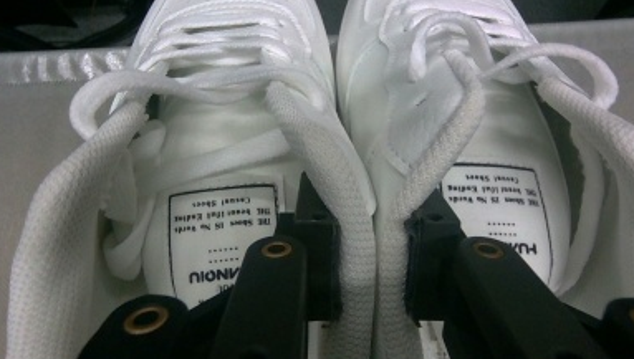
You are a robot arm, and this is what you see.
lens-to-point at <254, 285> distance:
2.5 inches
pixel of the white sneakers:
<441, 149>
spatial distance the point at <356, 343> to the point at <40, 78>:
10.2 inches
